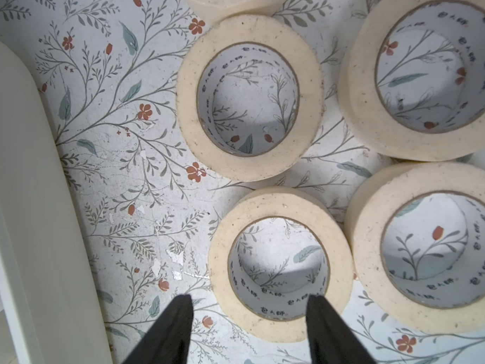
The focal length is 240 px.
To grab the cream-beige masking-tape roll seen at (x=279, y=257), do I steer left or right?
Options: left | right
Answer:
right
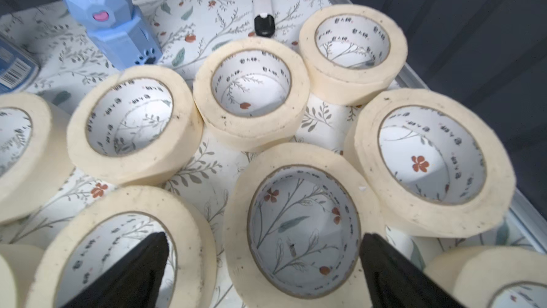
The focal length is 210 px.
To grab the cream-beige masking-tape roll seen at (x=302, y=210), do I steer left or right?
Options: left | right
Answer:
right
